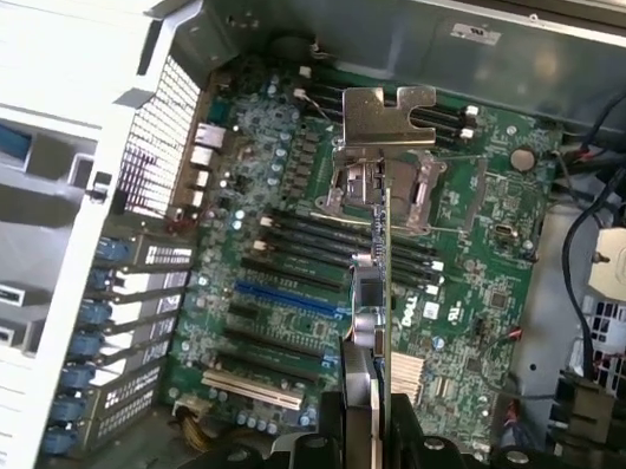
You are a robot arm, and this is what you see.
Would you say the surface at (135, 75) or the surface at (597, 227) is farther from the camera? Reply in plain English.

Of the surface at (135, 75) and the surface at (597, 227), the one sitting further away is the surface at (597, 227).

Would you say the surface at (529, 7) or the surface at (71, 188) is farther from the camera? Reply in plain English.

Of the surface at (529, 7) and the surface at (71, 188), the one sitting further away is the surface at (71, 188).

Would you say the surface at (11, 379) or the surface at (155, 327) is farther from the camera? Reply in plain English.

Of the surface at (11, 379) and the surface at (155, 327), the one sitting further away is the surface at (11, 379).

